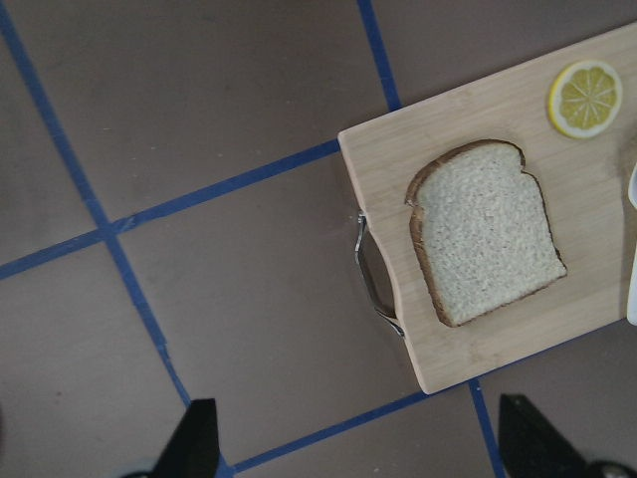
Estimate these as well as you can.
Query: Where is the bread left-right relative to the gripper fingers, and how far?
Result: right: 11.7 centimetres
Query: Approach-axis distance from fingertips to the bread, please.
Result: 20.5 centimetres
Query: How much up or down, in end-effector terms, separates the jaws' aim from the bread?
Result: up: 3.1 centimetres
